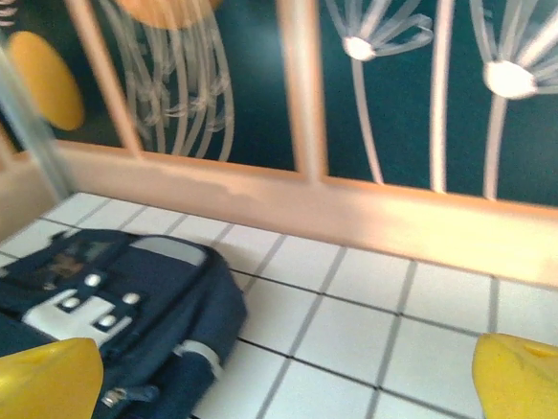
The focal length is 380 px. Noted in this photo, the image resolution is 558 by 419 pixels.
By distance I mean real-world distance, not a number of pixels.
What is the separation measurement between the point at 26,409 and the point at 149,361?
320 millimetres

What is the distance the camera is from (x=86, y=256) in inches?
19.78

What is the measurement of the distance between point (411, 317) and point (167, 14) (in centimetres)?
49.0

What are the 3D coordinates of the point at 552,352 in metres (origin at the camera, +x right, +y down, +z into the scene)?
(0.057, 0.029, 0.077)

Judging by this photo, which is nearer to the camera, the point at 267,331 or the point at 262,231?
the point at 267,331

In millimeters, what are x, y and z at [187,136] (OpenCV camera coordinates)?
(-146, -115, 599)

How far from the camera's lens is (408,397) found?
1.214ft

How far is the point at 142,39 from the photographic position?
534 mm

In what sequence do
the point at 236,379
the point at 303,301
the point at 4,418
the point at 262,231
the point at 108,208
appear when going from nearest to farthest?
the point at 4,418 < the point at 236,379 < the point at 303,301 < the point at 262,231 < the point at 108,208

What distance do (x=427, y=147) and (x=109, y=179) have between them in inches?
23.97

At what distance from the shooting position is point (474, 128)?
39.8 cm

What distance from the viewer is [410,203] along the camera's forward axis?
0.482 meters

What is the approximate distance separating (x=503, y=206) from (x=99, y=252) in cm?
50.7

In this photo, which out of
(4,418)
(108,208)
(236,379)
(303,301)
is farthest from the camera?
(108,208)

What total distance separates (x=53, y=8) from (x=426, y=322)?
695 mm

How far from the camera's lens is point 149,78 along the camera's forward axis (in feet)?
1.861

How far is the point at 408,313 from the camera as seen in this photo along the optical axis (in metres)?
0.452

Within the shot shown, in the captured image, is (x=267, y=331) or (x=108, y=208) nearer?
(x=267, y=331)

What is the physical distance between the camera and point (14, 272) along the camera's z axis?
50.0cm

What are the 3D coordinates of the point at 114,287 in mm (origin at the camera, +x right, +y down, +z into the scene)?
(-189, 89, 430)

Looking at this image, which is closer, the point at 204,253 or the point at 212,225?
the point at 204,253

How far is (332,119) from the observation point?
0.467m

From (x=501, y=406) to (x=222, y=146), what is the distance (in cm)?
53.1
